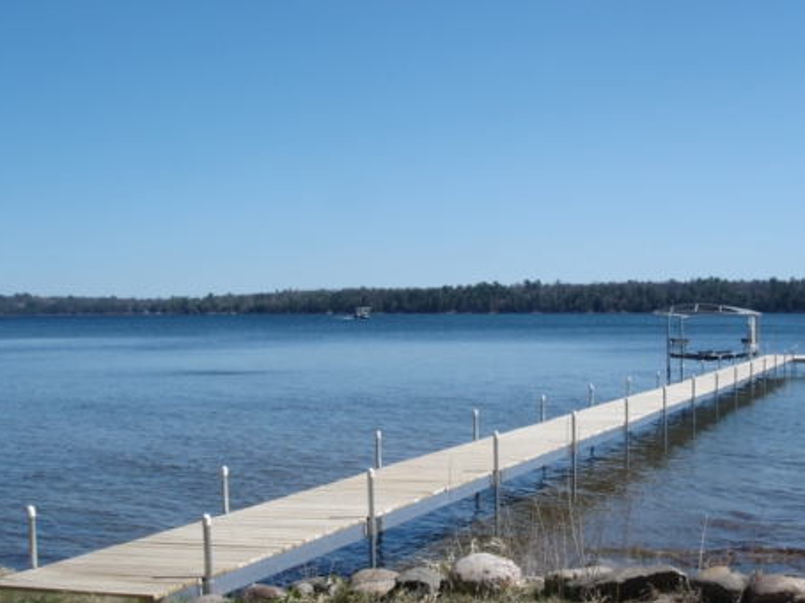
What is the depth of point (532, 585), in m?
9.602
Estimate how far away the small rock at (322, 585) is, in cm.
994.1
